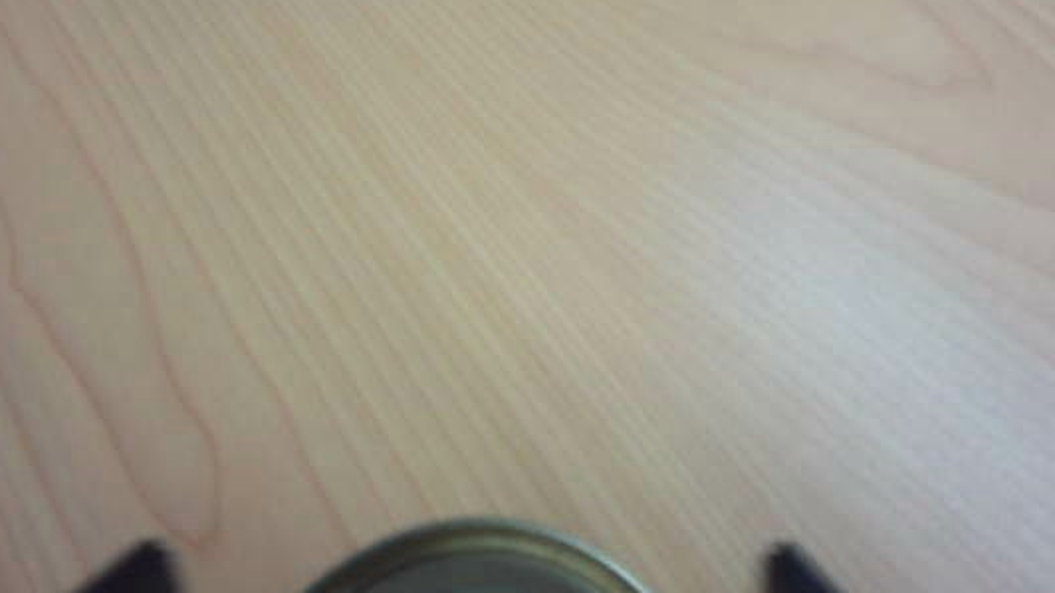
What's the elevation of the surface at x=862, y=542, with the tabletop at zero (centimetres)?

0.0 cm

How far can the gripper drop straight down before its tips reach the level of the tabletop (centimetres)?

8.0 cm

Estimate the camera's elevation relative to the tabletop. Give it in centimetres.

17.9 cm

